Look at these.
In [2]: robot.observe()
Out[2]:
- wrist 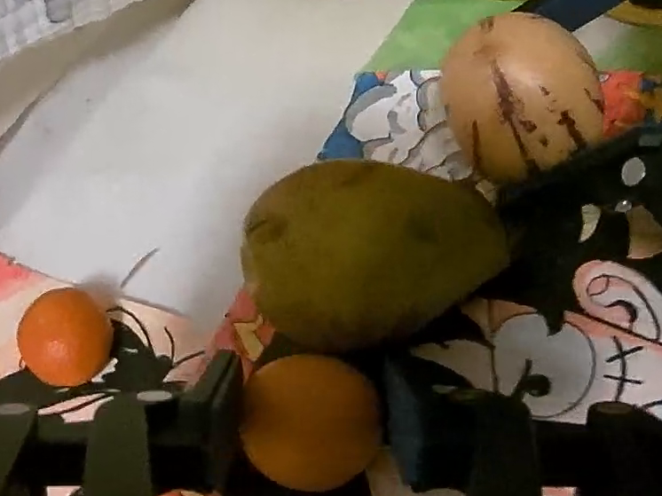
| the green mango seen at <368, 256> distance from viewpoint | 6.3 in. |
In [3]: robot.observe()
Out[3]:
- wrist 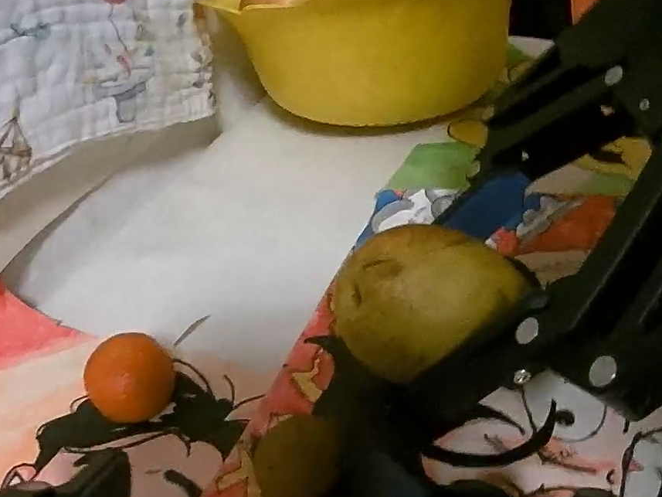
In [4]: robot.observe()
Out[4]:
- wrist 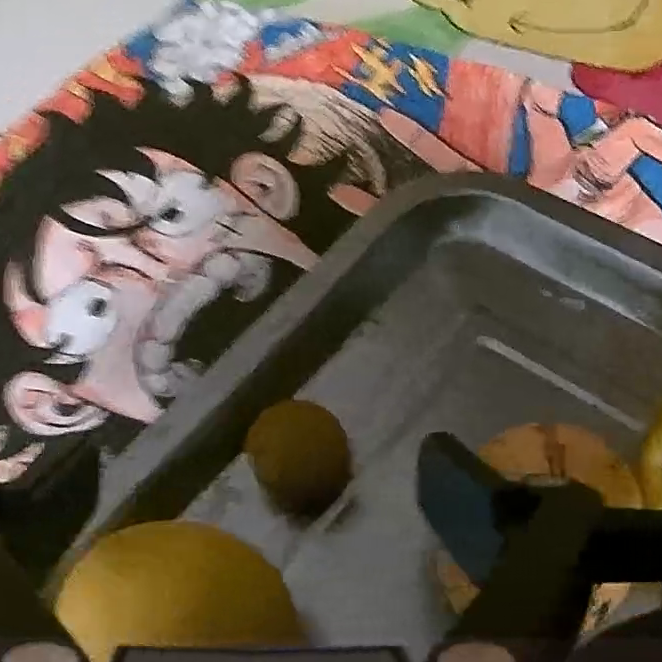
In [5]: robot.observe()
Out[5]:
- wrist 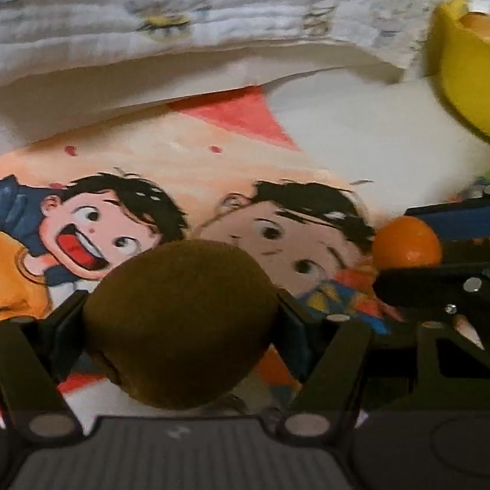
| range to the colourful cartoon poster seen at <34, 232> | 8.8 in. |
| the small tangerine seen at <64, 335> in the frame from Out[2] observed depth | 8.0 in. |
